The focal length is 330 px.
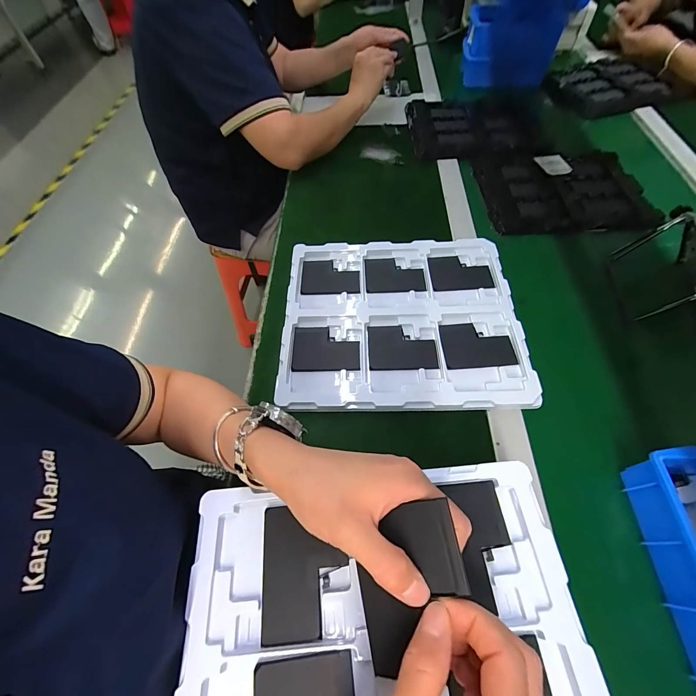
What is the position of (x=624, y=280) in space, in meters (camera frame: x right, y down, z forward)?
(0.451, -0.110, 0.546)

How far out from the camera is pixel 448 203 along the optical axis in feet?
2.059

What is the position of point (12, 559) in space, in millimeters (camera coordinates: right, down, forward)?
(-161, 102, 161)

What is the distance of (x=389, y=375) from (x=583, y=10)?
1.082 metres

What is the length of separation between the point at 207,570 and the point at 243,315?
0.988 m

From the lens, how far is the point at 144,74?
58.1 cm

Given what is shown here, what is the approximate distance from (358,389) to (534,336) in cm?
35.5

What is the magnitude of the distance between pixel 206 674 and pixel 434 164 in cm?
78.9

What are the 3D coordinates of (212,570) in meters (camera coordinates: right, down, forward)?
(-0.106, 0.174, 0.261)

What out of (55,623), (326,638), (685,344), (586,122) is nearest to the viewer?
(55,623)

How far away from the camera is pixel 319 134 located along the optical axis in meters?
0.646

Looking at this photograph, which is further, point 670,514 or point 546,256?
point 546,256

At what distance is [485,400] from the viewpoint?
1.295ft

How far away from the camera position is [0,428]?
0.181m

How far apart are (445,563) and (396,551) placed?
0.095 feet

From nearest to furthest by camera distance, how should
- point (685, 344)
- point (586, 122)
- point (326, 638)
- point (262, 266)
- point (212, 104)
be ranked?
1. point (326, 638)
2. point (685, 344)
3. point (212, 104)
4. point (586, 122)
5. point (262, 266)

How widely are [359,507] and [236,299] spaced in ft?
3.384

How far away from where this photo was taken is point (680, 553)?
286 millimetres

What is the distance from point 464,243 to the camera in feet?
1.746

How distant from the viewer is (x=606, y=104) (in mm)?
743

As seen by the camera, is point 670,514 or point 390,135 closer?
point 670,514

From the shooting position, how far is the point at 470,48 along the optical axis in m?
0.819

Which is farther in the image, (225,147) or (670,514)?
(225,147)
